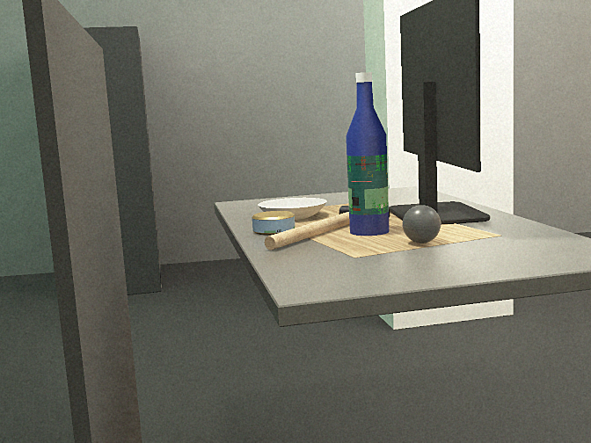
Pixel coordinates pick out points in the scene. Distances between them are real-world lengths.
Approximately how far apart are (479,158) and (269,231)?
42.3 cm

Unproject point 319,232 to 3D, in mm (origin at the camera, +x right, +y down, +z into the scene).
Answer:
(46, 21, 1328)

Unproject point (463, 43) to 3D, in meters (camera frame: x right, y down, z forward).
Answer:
(0.298, -0.315, 1.223)

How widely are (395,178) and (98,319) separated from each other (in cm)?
189.6

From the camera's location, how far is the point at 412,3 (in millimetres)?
2700

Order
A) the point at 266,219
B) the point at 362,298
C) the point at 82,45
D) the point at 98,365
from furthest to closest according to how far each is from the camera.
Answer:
the point at 266,219 > the point at 82,45 > the point at 98,365 > the point at 362,298

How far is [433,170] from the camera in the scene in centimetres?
143.5

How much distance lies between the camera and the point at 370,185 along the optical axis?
1.287 meters

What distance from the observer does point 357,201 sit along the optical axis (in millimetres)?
1301

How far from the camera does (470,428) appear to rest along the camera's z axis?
2.033 meters

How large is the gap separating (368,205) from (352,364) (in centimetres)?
139.7

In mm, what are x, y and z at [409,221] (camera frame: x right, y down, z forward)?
(196, -1, 1192)

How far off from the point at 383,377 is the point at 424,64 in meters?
1.301

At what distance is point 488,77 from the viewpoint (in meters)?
2.812

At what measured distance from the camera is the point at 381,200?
129.9cm

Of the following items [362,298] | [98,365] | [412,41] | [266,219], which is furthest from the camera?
[412,41]

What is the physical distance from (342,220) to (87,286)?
0.572m

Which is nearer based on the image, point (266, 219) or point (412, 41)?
point (266, 219)

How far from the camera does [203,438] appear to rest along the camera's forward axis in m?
2.078

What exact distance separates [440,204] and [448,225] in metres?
0.202

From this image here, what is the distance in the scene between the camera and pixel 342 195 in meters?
1.851

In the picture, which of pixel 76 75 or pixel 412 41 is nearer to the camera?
pixel 76 75

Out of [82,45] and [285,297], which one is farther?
[82,45]
